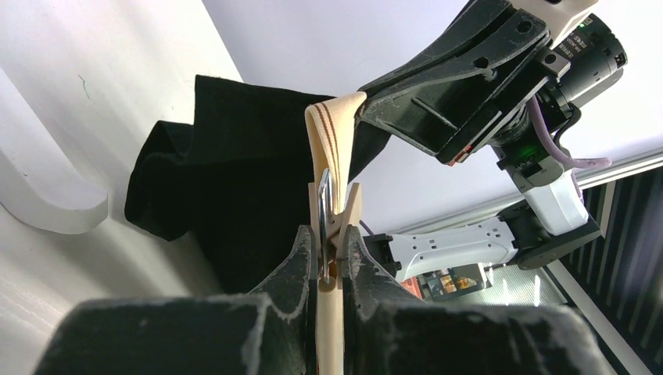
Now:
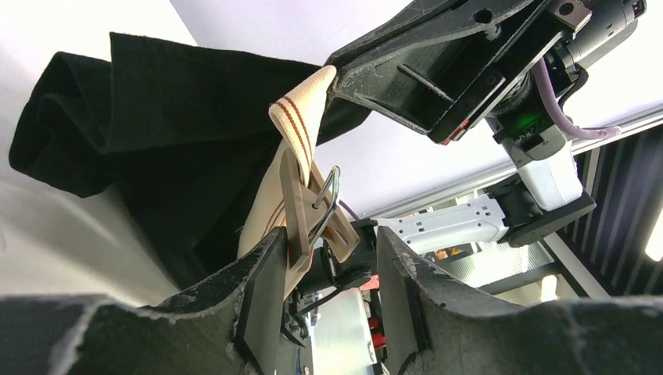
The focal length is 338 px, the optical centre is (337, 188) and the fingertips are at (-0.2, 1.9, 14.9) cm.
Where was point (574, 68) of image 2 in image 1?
[568, 107]
